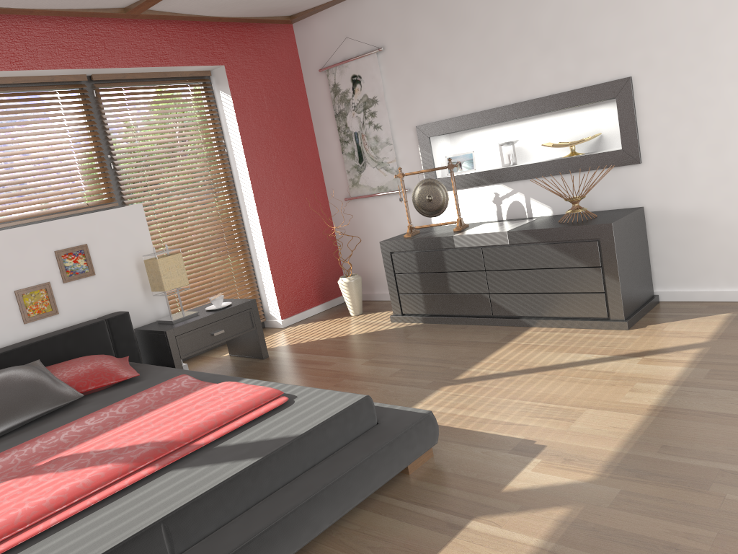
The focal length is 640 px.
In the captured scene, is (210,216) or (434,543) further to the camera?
(210,216)

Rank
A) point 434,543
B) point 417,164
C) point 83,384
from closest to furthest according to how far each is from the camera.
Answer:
point 434,543 < point 83,384 < point 417,164

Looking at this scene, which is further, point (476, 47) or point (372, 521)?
point (476, 47)

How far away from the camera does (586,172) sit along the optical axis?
13.4ft

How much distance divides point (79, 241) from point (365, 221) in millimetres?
2312

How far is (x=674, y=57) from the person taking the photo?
141 inches

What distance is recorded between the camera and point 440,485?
232 cm

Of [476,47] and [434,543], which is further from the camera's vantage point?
[476,47]

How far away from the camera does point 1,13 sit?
11.6 feet

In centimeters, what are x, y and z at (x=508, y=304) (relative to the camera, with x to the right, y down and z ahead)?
(88, 18, 405)

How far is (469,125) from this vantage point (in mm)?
4515

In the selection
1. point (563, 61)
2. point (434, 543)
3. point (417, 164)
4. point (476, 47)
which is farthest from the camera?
point (417, 164)

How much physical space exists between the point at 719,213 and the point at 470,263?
1.46 meters

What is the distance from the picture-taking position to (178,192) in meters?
4.77

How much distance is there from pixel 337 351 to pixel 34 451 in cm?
209

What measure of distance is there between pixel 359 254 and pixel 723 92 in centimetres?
302

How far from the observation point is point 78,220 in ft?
12.9

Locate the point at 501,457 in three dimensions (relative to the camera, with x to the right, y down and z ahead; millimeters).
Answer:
(502, 686, 2427)

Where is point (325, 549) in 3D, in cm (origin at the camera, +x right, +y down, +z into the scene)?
(-14, 88, 206)

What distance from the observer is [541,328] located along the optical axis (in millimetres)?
3891

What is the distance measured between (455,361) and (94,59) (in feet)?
9.81

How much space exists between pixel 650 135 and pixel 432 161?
157 centimetres

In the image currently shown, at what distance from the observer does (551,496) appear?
6.92ft
